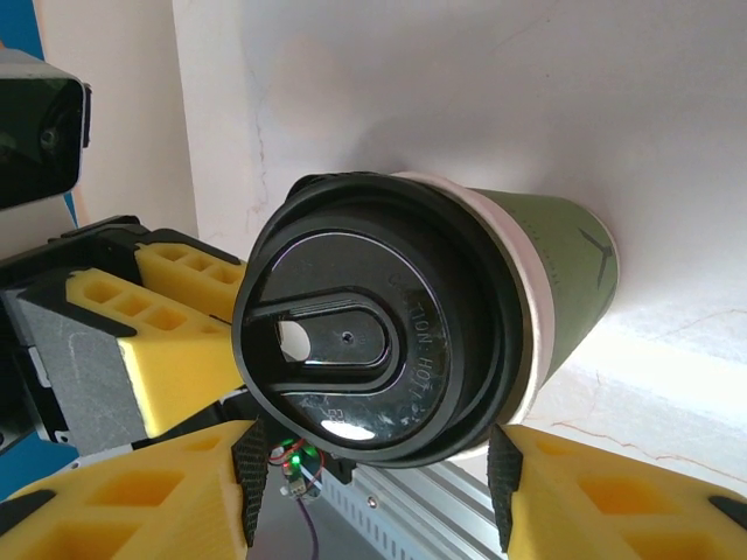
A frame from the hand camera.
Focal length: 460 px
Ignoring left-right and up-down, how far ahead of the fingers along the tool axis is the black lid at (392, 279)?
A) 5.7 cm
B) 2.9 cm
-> B)
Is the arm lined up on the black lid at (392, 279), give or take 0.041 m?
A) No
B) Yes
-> B)
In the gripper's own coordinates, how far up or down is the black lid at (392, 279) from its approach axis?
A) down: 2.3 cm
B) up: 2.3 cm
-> B)
